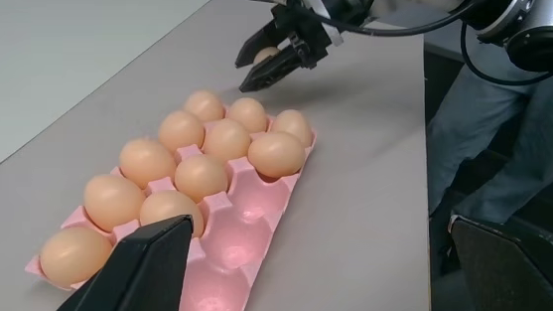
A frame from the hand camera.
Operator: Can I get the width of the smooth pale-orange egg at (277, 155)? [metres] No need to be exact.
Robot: From the image, the width of the smooth pale-orange egg at (277, 155) is estimated at 0.05 metres.
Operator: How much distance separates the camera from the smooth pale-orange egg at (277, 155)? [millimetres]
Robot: From the viewpoint of this photo, the smooth pale-orange egg at (277, 155) is 306 millimetres away.
